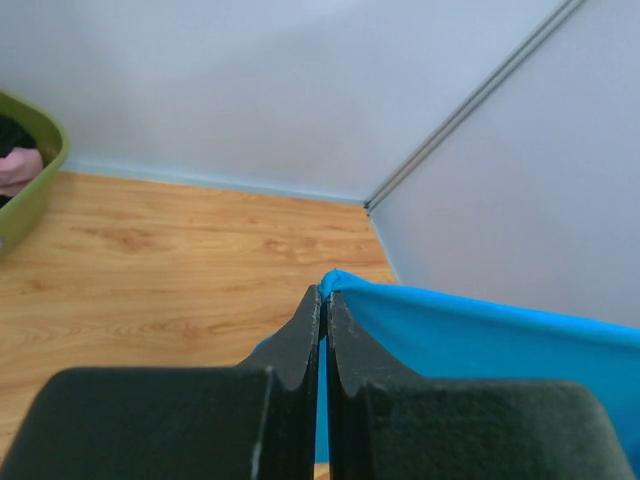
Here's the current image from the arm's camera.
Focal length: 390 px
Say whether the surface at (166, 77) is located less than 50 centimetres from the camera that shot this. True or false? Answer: False.
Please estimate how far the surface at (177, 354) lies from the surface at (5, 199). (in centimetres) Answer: 35.6 centimetres.
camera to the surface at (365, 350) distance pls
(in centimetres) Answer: 8.6 centimetres.
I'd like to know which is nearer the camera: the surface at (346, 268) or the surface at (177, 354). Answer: The surface at (177, 354).
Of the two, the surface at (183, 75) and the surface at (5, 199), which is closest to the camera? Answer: The surface at (5, 199).
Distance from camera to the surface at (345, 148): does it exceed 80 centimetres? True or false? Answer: True.
